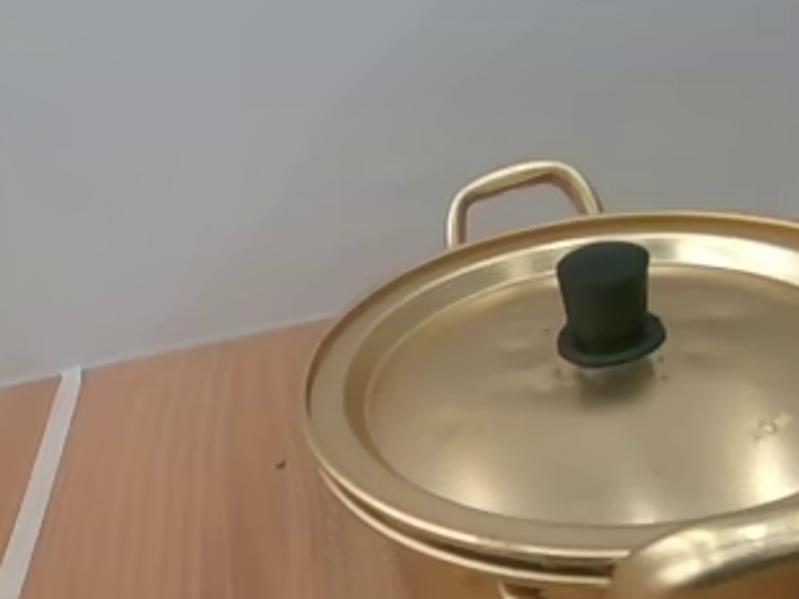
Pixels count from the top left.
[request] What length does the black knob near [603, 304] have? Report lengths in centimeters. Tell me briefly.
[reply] 3.2 cm, roughly.
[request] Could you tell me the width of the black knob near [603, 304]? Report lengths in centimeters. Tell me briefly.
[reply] Just about 2.0 cm.
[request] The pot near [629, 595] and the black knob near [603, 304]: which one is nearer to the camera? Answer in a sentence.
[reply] That would be the pot.
